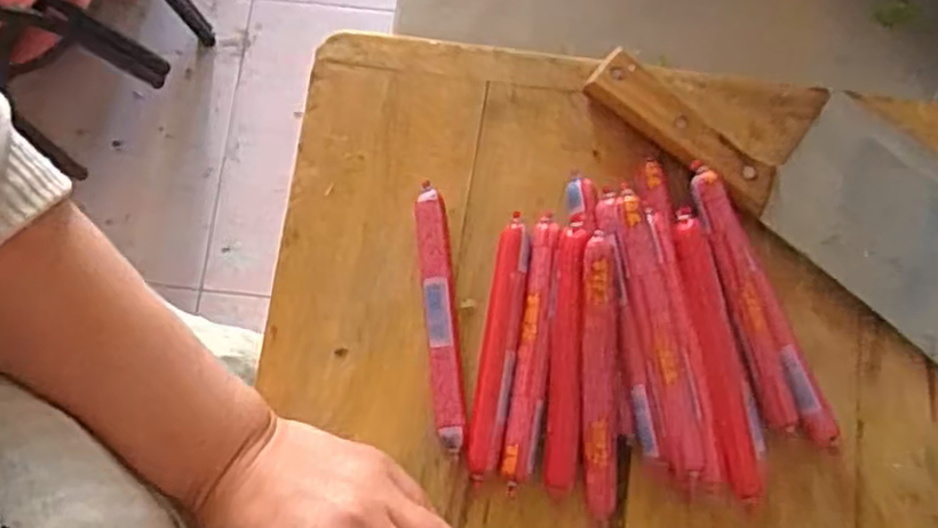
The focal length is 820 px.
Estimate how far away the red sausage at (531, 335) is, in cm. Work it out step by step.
Edges: (547, 214), (510, 489)
True span ≈ 14.2 cm
Span in pixels = √((547 − 510)² + (489 − 214)²) = 277 px
Depth = focal length × true span / span in pixels = 820 × 14.2 / 277 = 42.0 cm
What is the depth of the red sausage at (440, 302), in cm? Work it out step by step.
Edges: (426, 181), (454, 453)
True span ≈ 14.0 cm
Span in pixels = √((454 − 426)² + (453 − 181)²) = 273 px
Depth = focal length × true span / span in pixels = 820 × 14.0 / 273 = 42.1 cm
